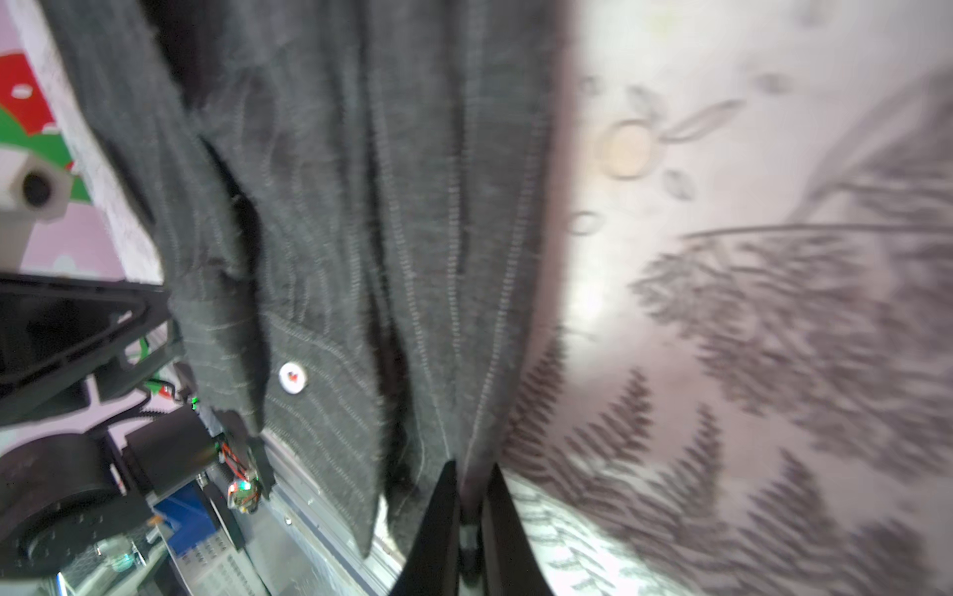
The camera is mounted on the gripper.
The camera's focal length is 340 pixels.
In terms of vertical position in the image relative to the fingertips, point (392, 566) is further down.
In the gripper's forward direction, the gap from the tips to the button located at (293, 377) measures 3.4 cm.
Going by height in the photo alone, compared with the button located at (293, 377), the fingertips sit lower.
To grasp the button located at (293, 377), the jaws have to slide left.
